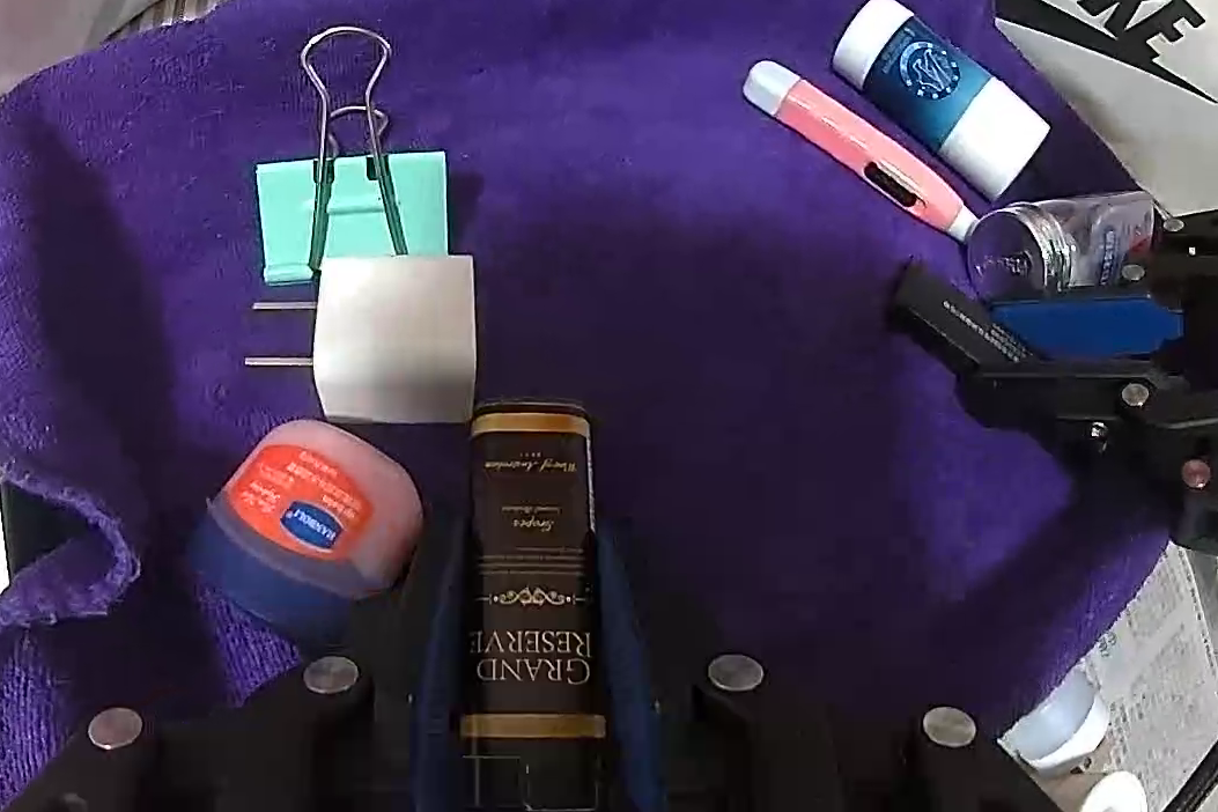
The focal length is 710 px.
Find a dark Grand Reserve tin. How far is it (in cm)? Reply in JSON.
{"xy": [532, 575], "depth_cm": 11.3}
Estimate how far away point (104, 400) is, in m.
0.12
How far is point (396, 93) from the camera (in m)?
0.17
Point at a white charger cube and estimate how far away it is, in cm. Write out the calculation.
Location: (393, 338)
Endpoints: (395, 257), (395, 423)
Size in the image = 423 - 257 = 166 px
Real size: about 3.0 cm
Distance = focal length * real size / size in the image = 710 * 3.0 / 166 = 12.8 cm
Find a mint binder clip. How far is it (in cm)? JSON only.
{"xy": [353, 205], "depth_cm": 14.4}
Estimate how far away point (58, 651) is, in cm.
7.9
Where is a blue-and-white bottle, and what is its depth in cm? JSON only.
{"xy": [939, 95], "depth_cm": 18.8}
